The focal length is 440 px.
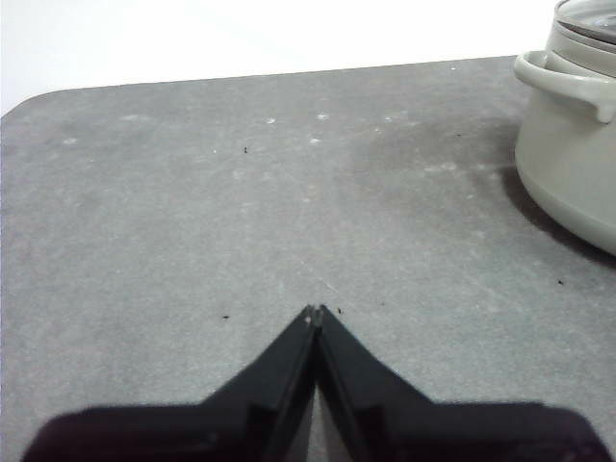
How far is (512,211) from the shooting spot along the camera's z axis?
1.169 ft

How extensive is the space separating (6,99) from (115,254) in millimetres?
533

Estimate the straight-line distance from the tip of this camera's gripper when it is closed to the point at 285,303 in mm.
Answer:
162

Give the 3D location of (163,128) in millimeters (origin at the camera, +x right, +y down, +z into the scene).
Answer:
(-185, -125, 533)

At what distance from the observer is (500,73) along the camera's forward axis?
2.100 ft

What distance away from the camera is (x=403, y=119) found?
20.47 inches

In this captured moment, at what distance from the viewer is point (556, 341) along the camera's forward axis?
0.25m

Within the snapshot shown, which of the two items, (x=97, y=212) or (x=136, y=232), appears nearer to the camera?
(x=136, y=232)

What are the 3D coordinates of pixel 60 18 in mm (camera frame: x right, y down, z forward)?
(-367, -306, 629)

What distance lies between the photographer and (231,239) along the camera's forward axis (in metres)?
0.34

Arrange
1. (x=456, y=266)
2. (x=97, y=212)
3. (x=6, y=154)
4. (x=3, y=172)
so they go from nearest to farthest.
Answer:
(x=456, y=266) < (x=97, y=212) < (x=3, y=172) < (x=6, y=154)

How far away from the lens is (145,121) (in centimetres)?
55.4

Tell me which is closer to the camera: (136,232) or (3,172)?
(136,232)

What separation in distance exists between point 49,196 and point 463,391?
1.272 feet

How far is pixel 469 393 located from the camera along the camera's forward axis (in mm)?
226

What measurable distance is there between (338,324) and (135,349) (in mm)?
189

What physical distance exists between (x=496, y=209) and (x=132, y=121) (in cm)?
44.5

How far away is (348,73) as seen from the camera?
67.8cm

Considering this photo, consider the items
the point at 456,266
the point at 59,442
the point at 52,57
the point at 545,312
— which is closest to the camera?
the point at 59,442

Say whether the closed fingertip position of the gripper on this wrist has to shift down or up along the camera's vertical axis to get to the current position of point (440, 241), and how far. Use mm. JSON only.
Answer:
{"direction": "up", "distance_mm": 22}

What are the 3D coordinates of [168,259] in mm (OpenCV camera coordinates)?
(-109, 21, 325)

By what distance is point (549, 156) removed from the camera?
0.997 feet

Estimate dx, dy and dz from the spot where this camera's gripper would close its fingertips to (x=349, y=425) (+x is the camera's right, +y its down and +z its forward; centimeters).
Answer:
(0.5, 0.4, -4.8)

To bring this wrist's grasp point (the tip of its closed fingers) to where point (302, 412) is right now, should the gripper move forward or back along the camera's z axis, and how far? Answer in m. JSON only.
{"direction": "back", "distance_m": 0.024}

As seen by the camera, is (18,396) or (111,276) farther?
(111,276)

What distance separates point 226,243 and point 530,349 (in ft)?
0.71

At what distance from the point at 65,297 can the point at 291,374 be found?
26.5 centimetres
